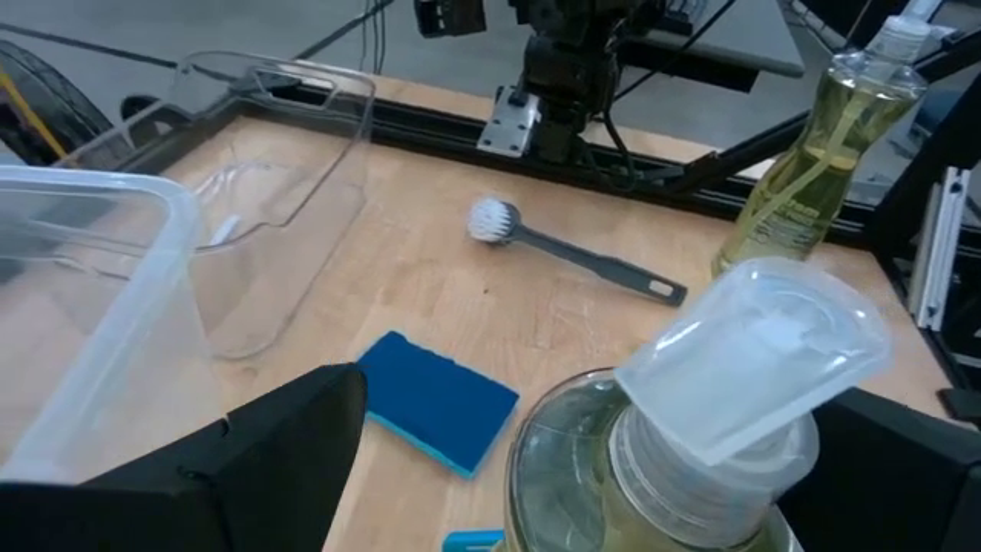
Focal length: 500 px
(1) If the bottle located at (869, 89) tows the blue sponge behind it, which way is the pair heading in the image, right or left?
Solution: right
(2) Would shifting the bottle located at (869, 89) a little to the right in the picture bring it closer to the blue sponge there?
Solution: no
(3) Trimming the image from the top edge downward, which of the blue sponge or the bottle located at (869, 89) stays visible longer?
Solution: the blue sponge
